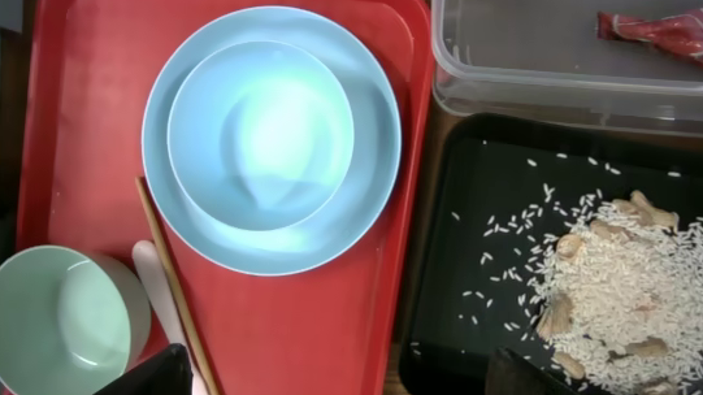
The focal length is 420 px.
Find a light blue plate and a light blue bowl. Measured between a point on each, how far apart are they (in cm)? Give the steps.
Light blue plate: at (373, 200), depth ≈ 28.8 cm
Light blue bowl: at (261, 133), depth ≈ 30.8 cm
Offset across the image ≈ 9.4 cm
Depth offset = 30.8 - 28.8 = 2.0 cm
Total distance = √(offset across the image² + depth offset²) = √(9.4² + 2.0²) = 9.6 cm
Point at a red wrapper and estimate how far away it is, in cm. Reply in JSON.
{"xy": [678, 33], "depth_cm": 25.9}
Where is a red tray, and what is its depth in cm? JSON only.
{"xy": [315, 317], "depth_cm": 31.4}
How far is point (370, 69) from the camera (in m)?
0.280
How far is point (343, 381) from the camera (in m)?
0.314
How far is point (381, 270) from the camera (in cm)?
30.4
